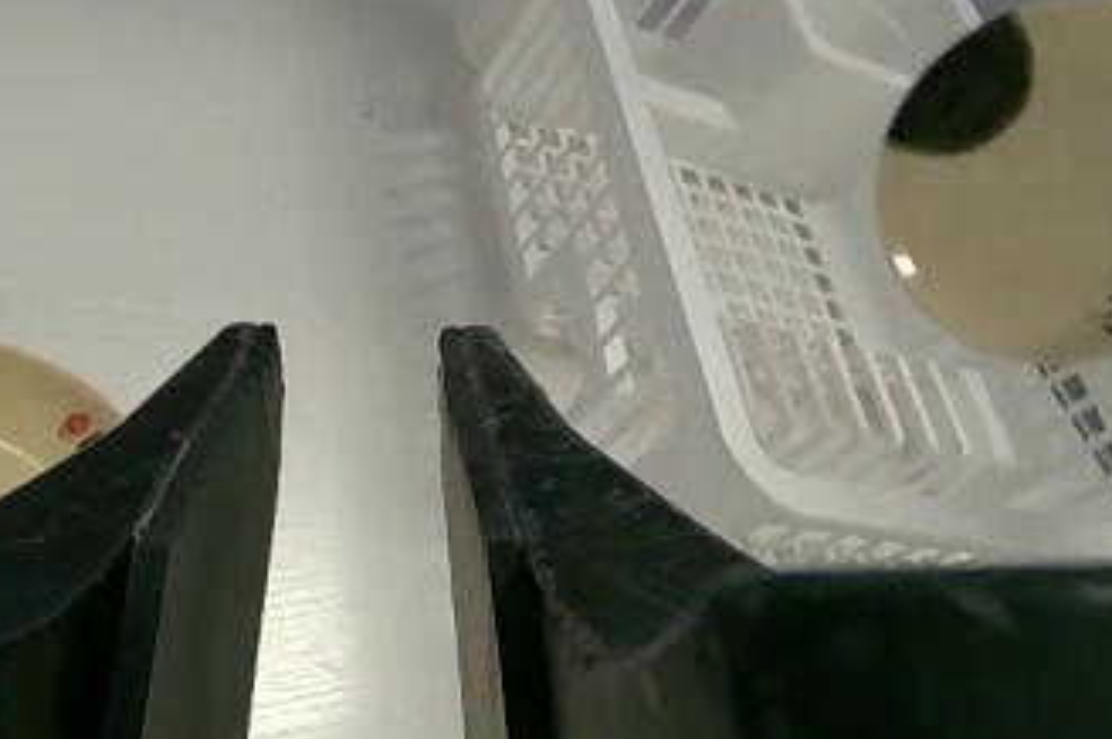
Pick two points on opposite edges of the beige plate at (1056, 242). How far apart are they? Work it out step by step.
Real size ≈ 15.1 cm
Opposite edges: (1034, 3), (1089, 359)
Size in pixels = √((1089 - 1034)² + (359 - 3)²) = 360 px
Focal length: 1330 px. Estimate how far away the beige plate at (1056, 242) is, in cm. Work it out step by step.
Depth = focal length · real size / size in pixels = 1330 · 15.1 / 360 = 55.8 cm
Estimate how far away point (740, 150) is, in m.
0.75
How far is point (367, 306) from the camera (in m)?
0.60
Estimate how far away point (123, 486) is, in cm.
9.4
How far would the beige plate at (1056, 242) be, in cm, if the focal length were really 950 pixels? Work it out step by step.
Depth = focal length · real size / size in pixels = 950 · 15.1 / 360 = 39.8 cm
